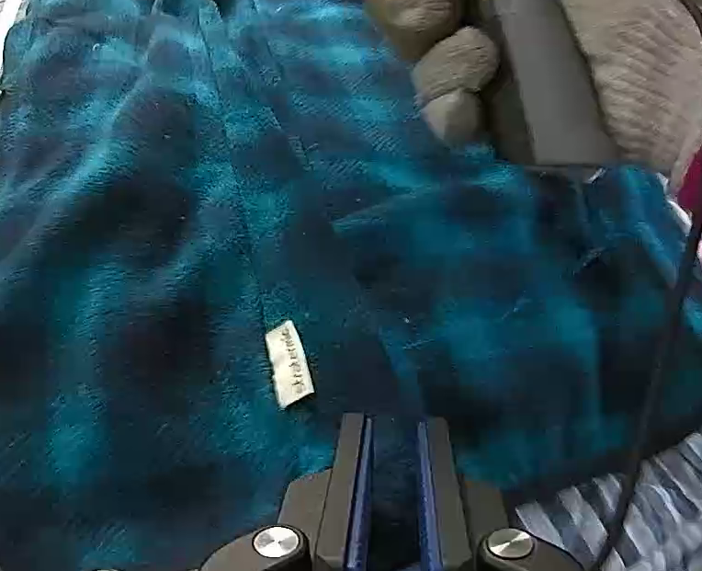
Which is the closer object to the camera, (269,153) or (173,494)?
(173,494)

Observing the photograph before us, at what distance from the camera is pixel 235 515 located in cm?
15.9

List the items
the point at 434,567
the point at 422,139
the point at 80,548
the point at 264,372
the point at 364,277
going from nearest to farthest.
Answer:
the point at 434,567
the point at 80,548
the point at 264,372
the point at 364,277
the point at 422,139

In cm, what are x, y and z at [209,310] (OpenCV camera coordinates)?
(-4.8, 0.8, 18.6)

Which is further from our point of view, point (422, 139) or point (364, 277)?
point (422, 139)

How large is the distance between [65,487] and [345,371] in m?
0.10

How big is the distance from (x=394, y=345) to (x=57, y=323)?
0.392 feet

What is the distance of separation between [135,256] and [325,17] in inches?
9.16

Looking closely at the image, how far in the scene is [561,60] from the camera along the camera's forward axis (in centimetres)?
14.8

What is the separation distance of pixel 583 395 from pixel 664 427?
43mm

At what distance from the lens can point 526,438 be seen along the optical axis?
0.20 meters

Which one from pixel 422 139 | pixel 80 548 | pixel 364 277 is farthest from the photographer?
pixel 422 139

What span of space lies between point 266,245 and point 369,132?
10.9 cm

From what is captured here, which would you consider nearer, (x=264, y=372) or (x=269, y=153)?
(x=264, y=372)

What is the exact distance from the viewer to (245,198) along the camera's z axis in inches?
8.29

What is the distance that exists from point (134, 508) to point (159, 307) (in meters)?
0.07

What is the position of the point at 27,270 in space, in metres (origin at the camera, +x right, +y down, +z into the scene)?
(-0.112, -0.005, 0.173)

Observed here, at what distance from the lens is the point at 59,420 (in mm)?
155

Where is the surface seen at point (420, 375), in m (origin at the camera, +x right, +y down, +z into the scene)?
(0.025, 0.033, 0.202)

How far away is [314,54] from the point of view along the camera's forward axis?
0.31 metres

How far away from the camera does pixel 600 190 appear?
28.3cm

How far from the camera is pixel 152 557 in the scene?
0.15 meters

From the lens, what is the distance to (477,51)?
5.78 inches
